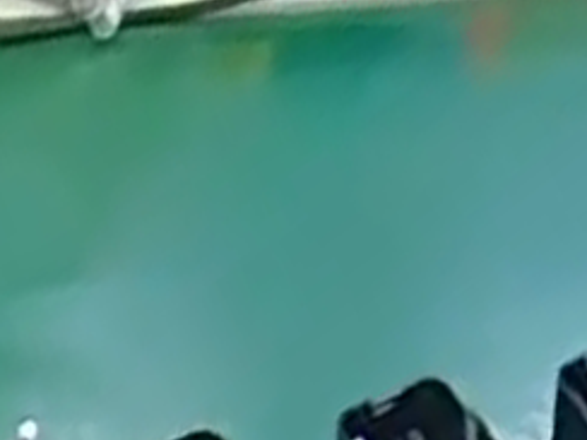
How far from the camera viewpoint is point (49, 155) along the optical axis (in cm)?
82.9

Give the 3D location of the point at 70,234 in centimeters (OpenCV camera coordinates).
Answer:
(-10.1, 0.6, 83.8)

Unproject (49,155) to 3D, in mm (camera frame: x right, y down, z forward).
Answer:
(-110, -29, 829)

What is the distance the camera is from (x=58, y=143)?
83.2 centimetres

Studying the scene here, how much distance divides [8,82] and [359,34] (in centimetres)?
19.7

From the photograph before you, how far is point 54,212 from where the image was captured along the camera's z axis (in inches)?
32.81

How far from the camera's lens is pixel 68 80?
0.829 m

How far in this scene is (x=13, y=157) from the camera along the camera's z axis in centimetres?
81.9

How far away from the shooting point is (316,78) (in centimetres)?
92.6

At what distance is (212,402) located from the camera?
906 millimetres

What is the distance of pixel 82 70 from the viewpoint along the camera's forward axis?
83.2 cm

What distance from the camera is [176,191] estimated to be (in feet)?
2.959

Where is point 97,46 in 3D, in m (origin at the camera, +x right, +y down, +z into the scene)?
(-0.089, -0.078, 0.831)
